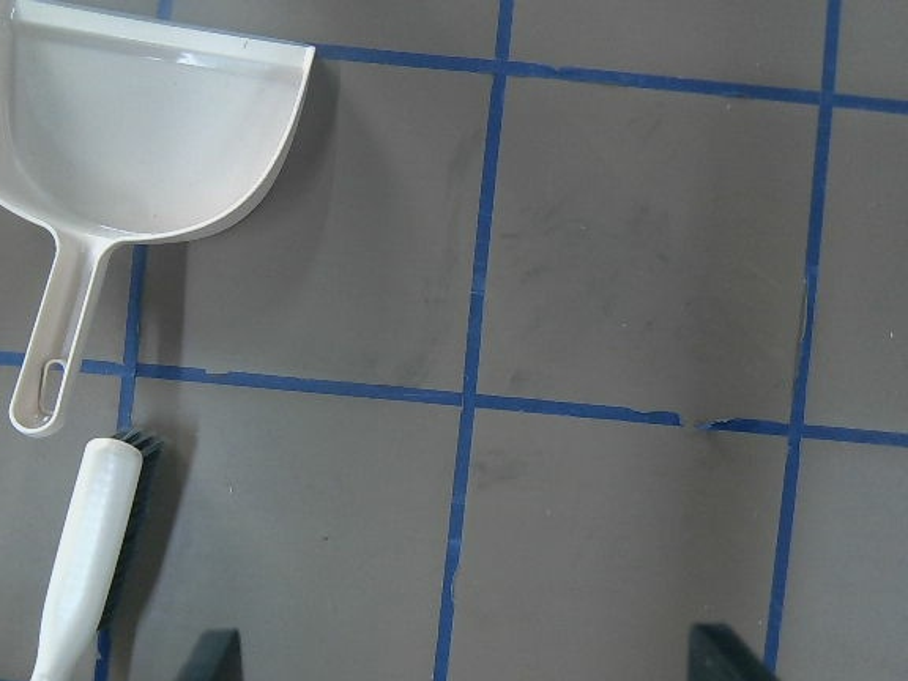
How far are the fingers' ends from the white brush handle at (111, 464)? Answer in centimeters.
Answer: About 36.6 cm.
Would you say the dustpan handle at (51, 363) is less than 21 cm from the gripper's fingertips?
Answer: no
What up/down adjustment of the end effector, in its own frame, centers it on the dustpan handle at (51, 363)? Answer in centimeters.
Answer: Up by 4.0 cm.
